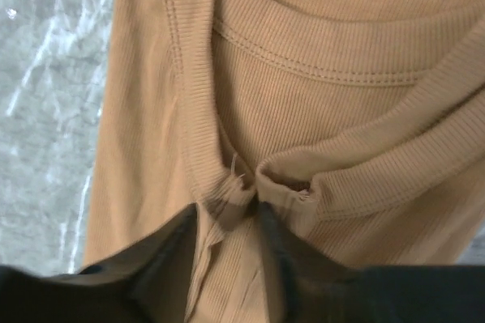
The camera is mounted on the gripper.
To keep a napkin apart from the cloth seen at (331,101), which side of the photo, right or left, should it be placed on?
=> Left.
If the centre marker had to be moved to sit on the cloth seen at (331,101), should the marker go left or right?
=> Right.
